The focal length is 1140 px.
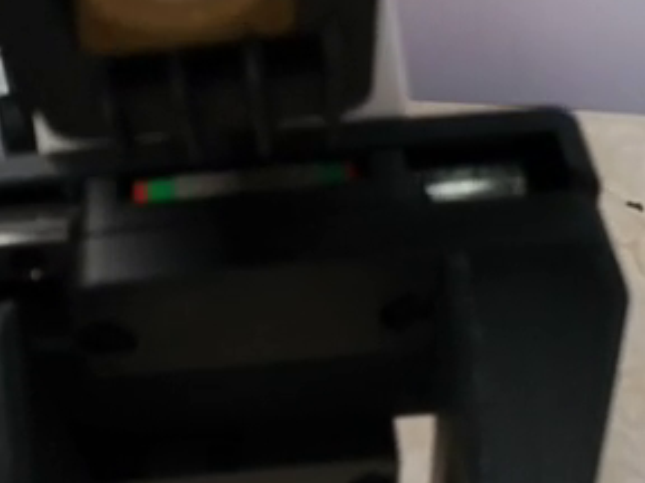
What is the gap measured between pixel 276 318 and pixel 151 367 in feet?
0.062

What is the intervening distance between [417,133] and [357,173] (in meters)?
0.011

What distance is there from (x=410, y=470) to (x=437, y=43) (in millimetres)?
338

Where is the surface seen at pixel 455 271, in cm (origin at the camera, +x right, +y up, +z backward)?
(1.6, -0.4, -13.8)

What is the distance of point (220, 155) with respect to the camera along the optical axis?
15.0 centimetres

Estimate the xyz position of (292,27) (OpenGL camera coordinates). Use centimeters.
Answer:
(-0.3, 1.9, -10.0)

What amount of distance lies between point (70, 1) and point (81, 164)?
6.1 cm

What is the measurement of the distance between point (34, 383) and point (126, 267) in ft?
0.062

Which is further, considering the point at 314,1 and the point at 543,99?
the point at 543,99

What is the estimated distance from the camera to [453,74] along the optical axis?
2.456ft

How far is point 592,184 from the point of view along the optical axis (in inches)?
6.03

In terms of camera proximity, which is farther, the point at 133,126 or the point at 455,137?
the point at 455,137

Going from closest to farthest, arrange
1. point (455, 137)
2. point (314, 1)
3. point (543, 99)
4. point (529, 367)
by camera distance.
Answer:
point (314, 1) → point (529, 367) → point (455, 137) → point (543, 99)

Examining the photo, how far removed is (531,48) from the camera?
731 millimetres

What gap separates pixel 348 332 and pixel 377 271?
1.2 cm

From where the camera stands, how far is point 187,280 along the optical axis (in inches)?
5.45

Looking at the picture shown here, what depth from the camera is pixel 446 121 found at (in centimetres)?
15.7

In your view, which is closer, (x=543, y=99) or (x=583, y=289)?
(x=583, y=289)

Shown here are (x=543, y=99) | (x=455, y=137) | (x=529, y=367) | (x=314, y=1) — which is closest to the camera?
(x=314, y=1)

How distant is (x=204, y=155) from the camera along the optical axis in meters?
0.149

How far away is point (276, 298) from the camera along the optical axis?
14.3 cm

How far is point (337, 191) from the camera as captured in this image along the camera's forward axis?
0.147 m

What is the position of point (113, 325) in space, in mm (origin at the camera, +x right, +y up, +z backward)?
(-27, -11, -144)
